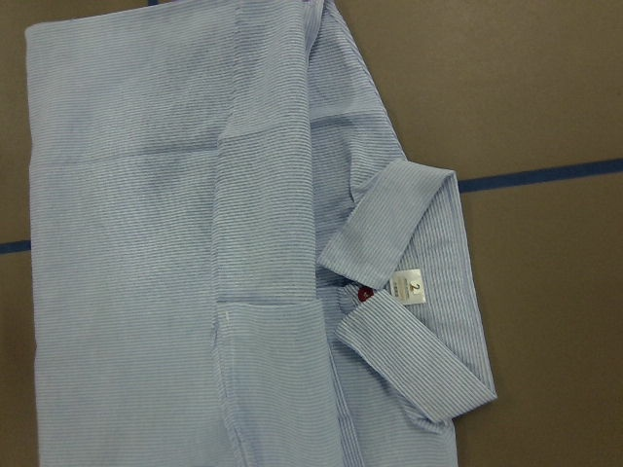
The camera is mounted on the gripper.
> Compute the depth of the surface at (589,178) in camera coordinates. I need it in inches.
Somewhere near 13 in.
> Please report the distance between the lens and the surface at (476,277). I need it in inches.
The surface at (476,277) sits about 13 in away.
> Depth reading at the surface at (26,69) (inches)?
17 in.
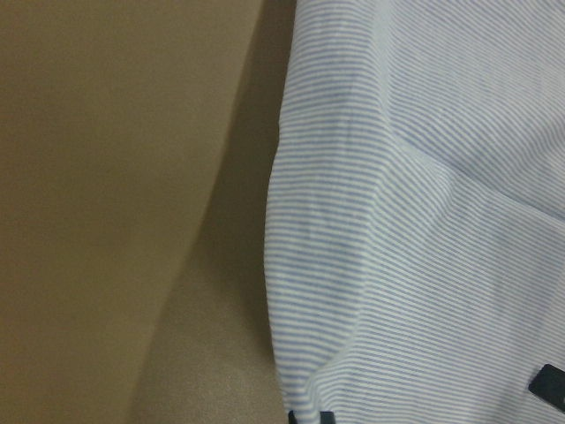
> Compute the depth of the surface at (238,277) in camera coordinates. I need it in inches.
Somewhere near 8 in.
> Please report the distance between the lens and the surface at (508,152). I need it in inches.
The surface at (508,152) sits about 9 in away.
> Depth reading at the surface at (282,65) (inches)?
8 in.
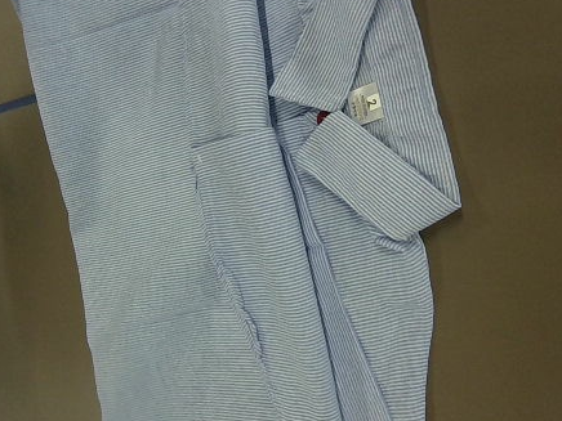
> Compute the depth of the surface at (241,125) in camera coordinates. I need it in inches.
Somewhere near 18 in.
> Please report the distance between the lens and the surface at (87,285). I need it in inches.
The surface at (87,285) sits about 22 in away.
> Depth reading at the surface at (259,316) (inches)?
18 in.
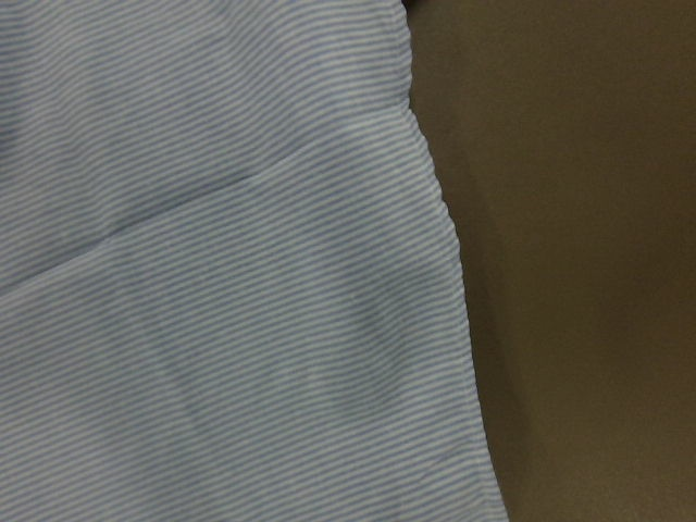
> Compute the depth of the surface at (519,342) in camera coordinates. I need it in inches.
Somewhere near 7 in.
> Please report the distance between the lens and the surface at (567,96). I need it in inches.
The surface at (567,96) sits about 7 in away.
> Depth reading at the surface at (231,123) (inches)?
7 in.
